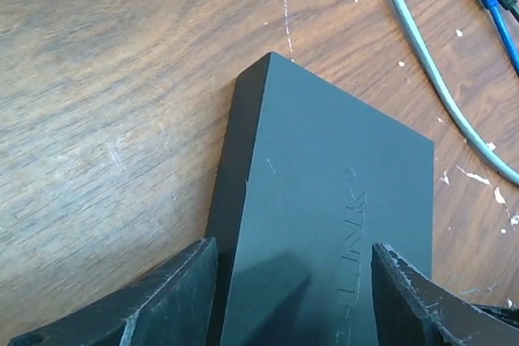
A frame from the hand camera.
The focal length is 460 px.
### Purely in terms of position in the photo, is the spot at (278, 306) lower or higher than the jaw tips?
lower

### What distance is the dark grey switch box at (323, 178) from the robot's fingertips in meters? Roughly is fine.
about 0.03 meters

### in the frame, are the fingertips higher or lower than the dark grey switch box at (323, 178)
lower

